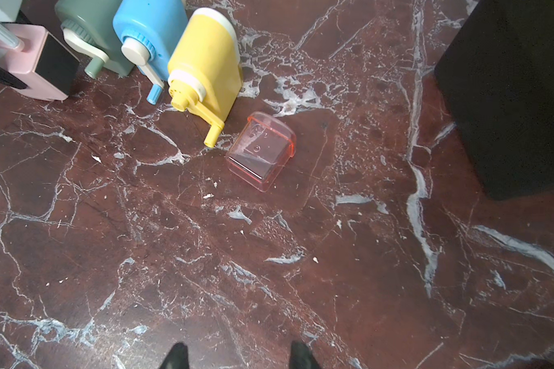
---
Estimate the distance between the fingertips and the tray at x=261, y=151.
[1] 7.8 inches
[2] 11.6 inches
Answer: 1
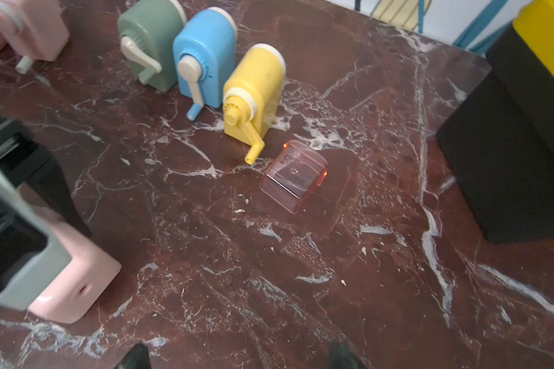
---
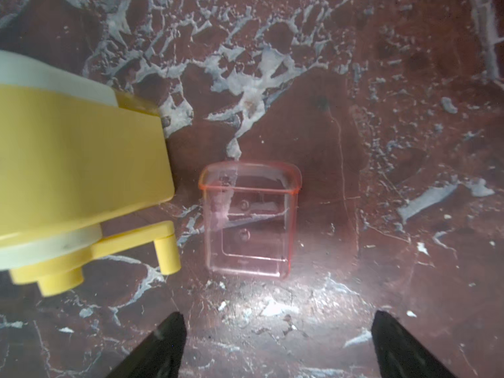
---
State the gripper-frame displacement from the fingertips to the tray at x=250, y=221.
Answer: 0.7 inches to the left, 0.3 inches up, 2.5 inches forward
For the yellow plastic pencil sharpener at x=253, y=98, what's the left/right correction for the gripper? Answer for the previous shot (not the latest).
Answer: 0.5 inches to the right
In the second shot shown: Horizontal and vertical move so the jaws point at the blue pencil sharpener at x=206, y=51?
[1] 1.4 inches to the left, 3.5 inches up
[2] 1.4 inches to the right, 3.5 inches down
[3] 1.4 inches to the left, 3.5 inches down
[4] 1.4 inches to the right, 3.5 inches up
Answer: 1
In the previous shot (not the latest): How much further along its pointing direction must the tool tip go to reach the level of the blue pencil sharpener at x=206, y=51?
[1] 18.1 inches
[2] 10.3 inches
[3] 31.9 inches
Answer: 2
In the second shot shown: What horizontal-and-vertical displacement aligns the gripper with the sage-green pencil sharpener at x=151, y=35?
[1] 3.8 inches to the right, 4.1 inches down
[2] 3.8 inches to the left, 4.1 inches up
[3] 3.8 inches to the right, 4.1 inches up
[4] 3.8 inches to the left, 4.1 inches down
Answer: 2
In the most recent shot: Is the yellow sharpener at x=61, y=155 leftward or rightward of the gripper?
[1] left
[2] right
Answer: 1
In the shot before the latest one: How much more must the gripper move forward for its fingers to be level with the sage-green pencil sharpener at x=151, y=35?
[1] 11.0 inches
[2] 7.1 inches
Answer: 1
